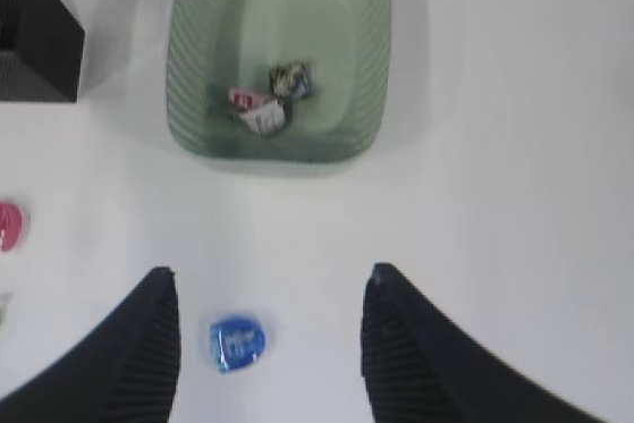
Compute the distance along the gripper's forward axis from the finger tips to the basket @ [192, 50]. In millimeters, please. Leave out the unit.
347
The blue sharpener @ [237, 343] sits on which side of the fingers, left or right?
left
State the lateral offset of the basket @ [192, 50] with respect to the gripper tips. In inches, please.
left 2.1
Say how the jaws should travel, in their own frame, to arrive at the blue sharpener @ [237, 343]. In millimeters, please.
left 19, then down 215, then forward 219
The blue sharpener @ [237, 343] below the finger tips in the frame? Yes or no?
Yes
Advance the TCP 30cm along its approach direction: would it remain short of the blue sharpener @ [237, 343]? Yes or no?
No
